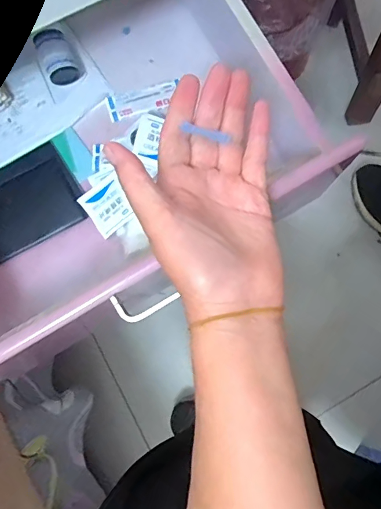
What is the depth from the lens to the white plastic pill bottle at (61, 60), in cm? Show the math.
Edges: (41, 30), (72, 83)
True span across the line of sight: about 6.1 cm
Span in pixels = sqrt((72 - 41)^2 + (83 - 30)^2) = 61 px
Focal length: about 420 px
Distance from the camera = focal length * true span / span in pixels = 420 * 6.1 / 61 = 42.0 cm
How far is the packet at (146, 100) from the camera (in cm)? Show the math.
Edges: (105, 100), (178, 81)
True span across the line of sight: about 8.0 cm
Span in pixels = sqrt((178 - 105)^2 + (100 - 81)^2) = 75 px
Distance from the camera = focal length * true span / span in pixels = 420 * 8.0 / 75 = 44.8 cm
